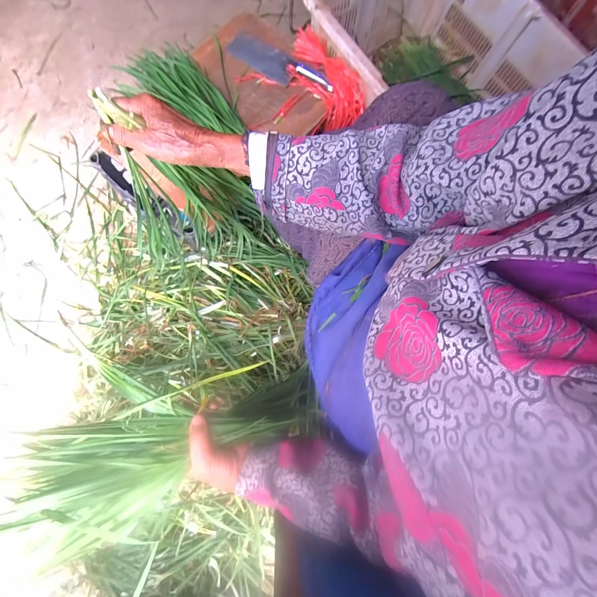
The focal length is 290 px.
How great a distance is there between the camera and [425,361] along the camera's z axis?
0.763 ft

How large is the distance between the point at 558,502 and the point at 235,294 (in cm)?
58.7

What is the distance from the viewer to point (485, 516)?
6.21 inches

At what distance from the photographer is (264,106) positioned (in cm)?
68.6

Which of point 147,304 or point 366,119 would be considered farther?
point 147,304

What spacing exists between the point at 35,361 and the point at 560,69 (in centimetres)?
157.3

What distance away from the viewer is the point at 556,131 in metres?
0.180

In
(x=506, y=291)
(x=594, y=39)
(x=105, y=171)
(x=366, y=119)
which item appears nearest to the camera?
(x=506, y=291)

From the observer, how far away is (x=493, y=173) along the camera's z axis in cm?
21.7

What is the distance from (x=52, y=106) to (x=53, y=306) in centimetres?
74.2

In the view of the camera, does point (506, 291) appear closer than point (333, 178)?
Yes

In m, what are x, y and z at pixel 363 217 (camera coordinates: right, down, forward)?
(0.078, -0.099, 0.349)

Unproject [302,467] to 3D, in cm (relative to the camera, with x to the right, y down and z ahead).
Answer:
(0.5, 22.1, 37.6)

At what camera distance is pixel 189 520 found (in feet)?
1.663

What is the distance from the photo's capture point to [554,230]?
0.502ft

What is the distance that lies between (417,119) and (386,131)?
113mm

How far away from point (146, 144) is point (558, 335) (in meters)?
0.416

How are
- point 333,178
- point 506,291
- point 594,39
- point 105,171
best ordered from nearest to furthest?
point 506,291
point 333,178
point 105,171
point 594,39

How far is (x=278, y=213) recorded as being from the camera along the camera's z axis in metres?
0.397

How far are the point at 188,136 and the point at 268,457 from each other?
42.0 centimetres

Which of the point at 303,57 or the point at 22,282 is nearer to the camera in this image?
the point at 303,57

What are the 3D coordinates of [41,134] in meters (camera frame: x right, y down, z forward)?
(-0.885, -0.564, 0.992)

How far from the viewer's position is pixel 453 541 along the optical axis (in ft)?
0.561
